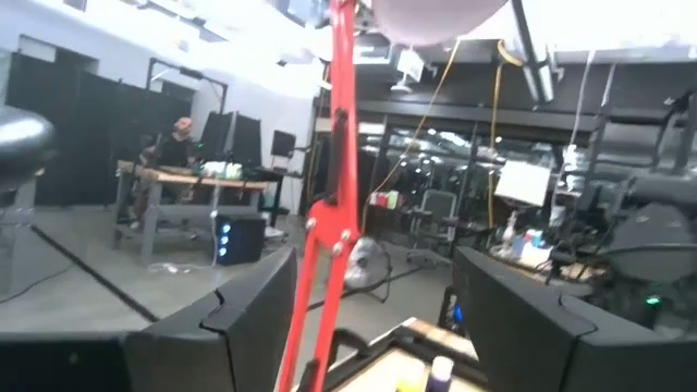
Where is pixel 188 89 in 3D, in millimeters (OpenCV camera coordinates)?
(-2126, -1440, 4607)

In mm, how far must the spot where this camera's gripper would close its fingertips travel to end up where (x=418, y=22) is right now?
250

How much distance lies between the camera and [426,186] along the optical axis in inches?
198.60

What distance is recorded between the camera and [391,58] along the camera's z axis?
15.911 feet

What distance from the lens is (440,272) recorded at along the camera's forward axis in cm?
493.0

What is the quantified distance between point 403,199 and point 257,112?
96.10 inches

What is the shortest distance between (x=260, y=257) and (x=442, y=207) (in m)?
2.470

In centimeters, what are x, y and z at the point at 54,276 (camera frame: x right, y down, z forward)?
(-224.4, 58.2, 264.3)

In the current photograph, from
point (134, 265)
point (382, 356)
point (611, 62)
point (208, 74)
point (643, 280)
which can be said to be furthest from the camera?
point (208, 74)

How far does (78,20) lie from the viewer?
12.846 feet

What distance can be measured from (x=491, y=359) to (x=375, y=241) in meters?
3.520

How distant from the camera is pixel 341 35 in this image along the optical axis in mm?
320

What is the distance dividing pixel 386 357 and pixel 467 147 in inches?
178.05

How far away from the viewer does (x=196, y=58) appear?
464.9 cm

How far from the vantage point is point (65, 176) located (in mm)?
3937

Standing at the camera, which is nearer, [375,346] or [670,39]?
[375,346]

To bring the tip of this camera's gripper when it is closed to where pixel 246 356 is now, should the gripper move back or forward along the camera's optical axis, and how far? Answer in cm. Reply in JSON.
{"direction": "back", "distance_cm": 4.6}

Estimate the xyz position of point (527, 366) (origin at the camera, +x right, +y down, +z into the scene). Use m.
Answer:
(0.036, 0.034, 0.071)

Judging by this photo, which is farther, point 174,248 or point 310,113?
point 310,113

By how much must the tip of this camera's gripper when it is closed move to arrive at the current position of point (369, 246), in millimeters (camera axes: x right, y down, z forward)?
(182, 457, 3447)

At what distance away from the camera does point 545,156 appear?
436.7cm

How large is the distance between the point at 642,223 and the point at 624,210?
3.9 centimetres

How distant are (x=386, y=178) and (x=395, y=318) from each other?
2.646 meters

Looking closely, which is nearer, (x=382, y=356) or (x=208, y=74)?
(x=382, y=356)

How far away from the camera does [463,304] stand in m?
0.098

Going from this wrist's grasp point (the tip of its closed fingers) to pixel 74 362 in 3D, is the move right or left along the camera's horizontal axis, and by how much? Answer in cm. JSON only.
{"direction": "left", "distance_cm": 3.7}

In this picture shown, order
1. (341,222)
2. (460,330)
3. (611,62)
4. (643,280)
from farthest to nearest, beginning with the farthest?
(611,62) → (460,330) → (643,280) → (341,222)
